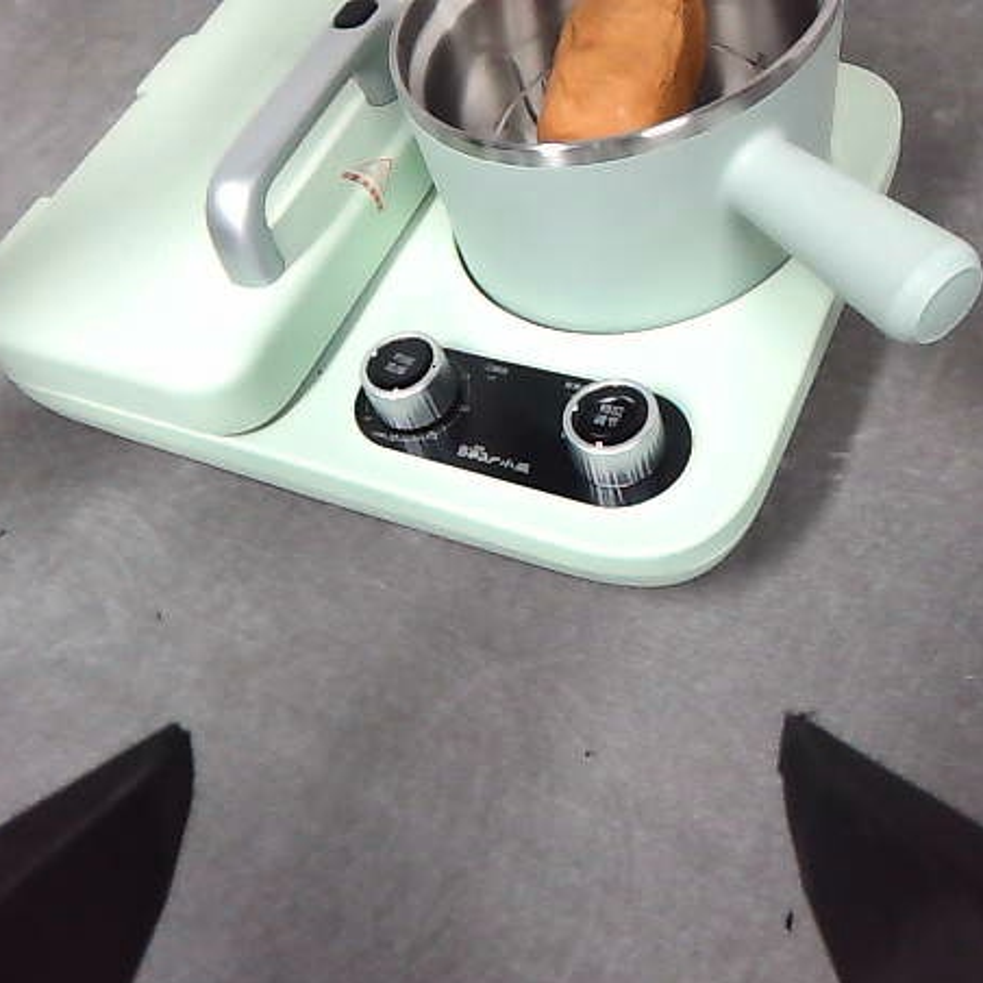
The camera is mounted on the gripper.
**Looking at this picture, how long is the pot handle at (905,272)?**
around 8.6 cm

